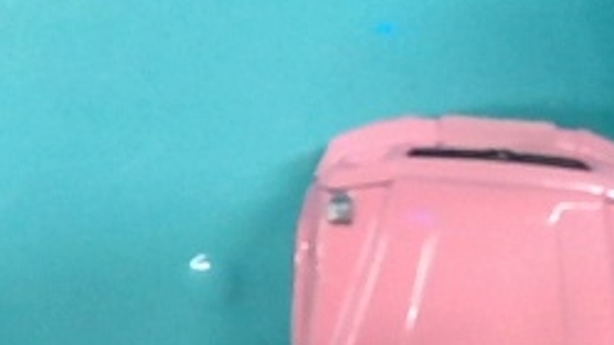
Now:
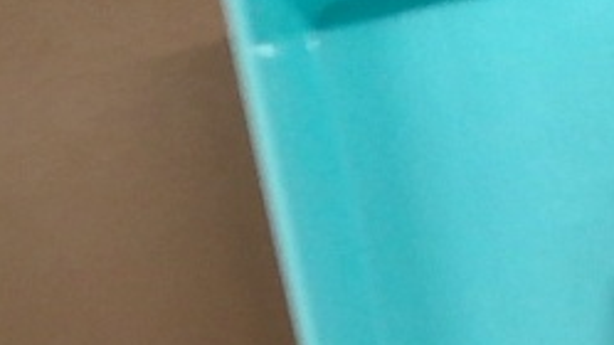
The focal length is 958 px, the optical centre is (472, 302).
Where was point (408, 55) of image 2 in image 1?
out of view
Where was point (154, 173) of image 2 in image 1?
out of view
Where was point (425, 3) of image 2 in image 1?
out of view
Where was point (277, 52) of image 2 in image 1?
out of view
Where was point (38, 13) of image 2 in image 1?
out of view
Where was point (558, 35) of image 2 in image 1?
out of view
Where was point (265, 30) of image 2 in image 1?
out of view
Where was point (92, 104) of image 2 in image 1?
out of view
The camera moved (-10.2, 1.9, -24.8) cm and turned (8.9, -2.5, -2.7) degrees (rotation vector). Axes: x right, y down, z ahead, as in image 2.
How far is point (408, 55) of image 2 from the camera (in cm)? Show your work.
Match in image 1: out of view, so can't triangulate
Depth by eye ≈ 37.8 cm
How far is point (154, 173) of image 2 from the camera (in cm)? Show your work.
Match in image 1: out of view, so can't triangulate
Depth by eye ≈ 38.9 cm
